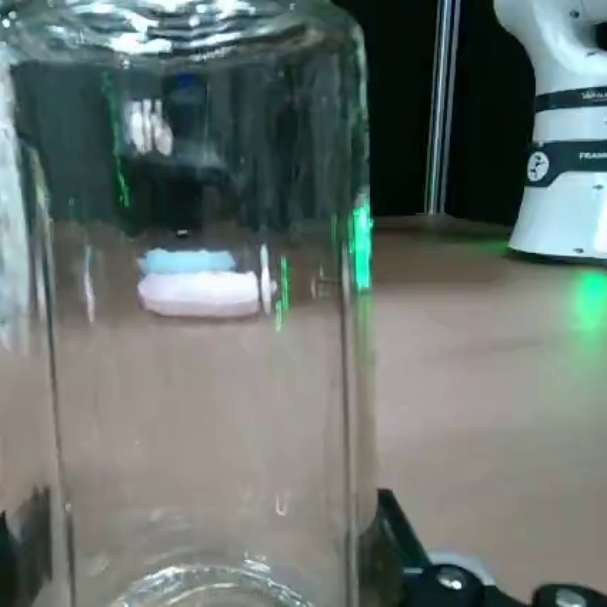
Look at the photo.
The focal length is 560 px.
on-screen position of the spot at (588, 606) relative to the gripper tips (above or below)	below
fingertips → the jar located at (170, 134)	10.1 centimeters
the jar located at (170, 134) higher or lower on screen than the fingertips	higher
